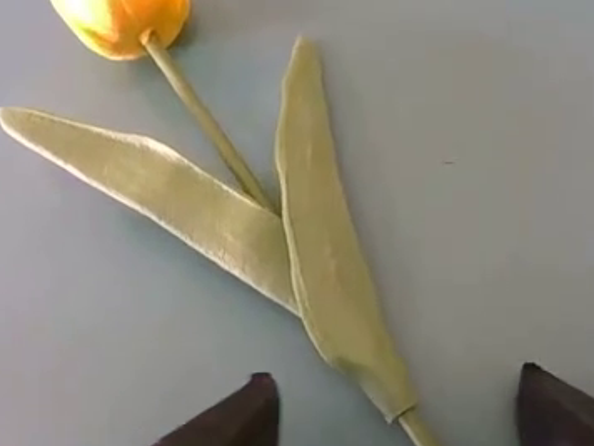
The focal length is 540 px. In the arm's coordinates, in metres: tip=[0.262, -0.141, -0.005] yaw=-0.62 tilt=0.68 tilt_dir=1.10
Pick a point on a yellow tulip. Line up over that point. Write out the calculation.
Yellow tulip: at (114, 22)
Where the gripper would land: (400, 398)
Gap right in the image: about -0.069 m
Gap up in the image: about 0.095 m
Image right, in the arm's axes = (cos(yaw), sin(yaw)) = (cos(-0.62), sin(-0.62)) = (0.814, -0.581)
Image up, in the arm's axes = (-sin(yaw), cos(yaw)) = (0.581, 0.814)
Move = gap right * image right + gap up * image up = -0.069 * (0.814, -0.581) + 0.095 * (0.581, 0.814) = (-0.001, 0.117) m
Goal = tip + move = (0.262, -0.141) + (-0.001, 0.117) = (0.261, -0.024) m
Distance to move = sqrt((-0.001)^2 + 0.117^2) = 0.117 m
Lined up to begin with (within 0.02 m)? 0.117 >= 0.02, so no
